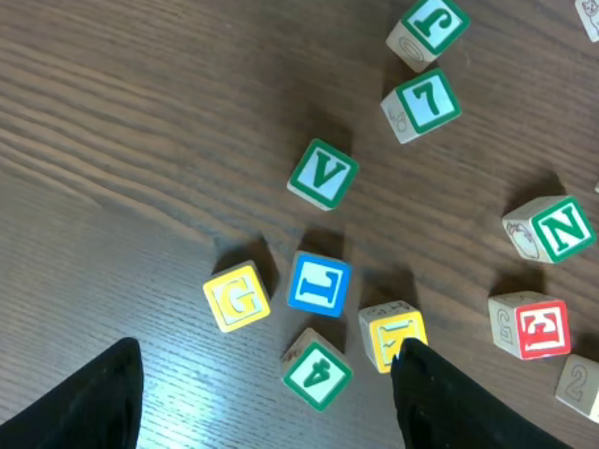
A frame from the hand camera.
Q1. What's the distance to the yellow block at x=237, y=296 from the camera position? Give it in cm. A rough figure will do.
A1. 24

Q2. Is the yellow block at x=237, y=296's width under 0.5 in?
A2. no

